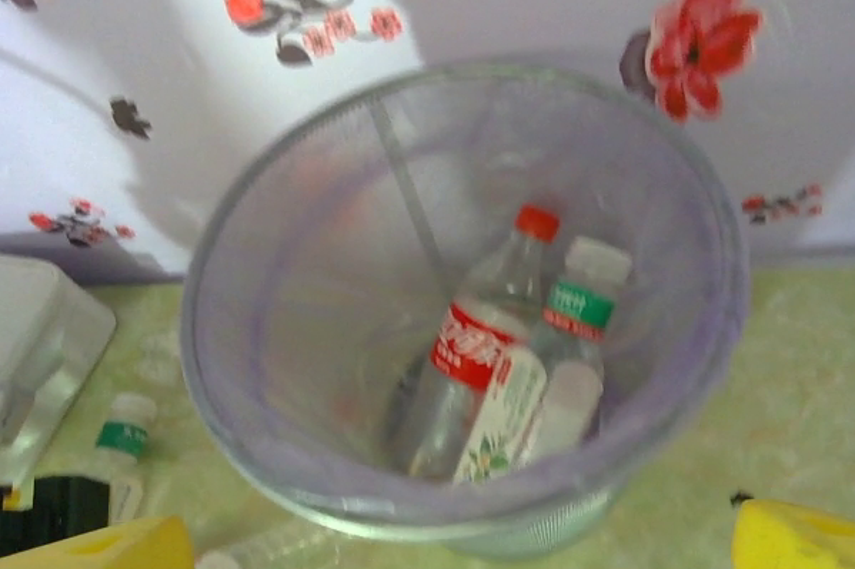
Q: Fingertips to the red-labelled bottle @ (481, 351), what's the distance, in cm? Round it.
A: Around 28 cm, I'd say.
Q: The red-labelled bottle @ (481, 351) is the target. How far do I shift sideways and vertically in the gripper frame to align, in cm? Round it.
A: Move the gripper 2 cm to the right and 11 cm down.
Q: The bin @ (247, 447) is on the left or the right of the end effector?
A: Hmm, left.
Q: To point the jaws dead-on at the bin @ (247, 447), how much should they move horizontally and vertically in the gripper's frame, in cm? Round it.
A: To center the bin @ (247, 447) on the tool axis, the gripper moves 9 cm to the left and 7 cm down.
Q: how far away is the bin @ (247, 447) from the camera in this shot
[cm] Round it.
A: Roughly 23 cm.
